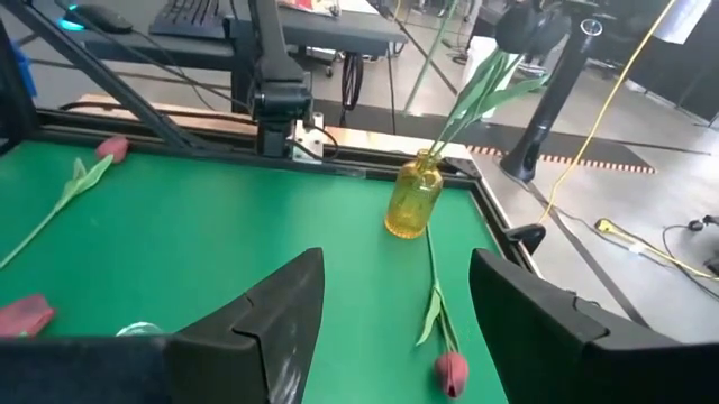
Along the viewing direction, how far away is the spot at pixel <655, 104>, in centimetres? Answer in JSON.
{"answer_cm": 476.8}
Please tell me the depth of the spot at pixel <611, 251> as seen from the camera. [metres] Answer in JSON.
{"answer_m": 2.124}
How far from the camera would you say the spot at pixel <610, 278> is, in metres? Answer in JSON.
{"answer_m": 1.922}
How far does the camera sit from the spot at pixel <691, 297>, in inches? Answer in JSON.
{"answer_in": 76.0}
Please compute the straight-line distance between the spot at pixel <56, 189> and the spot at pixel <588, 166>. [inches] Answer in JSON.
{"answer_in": 134.6}
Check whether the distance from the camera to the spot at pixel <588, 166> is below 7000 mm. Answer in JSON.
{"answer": true}
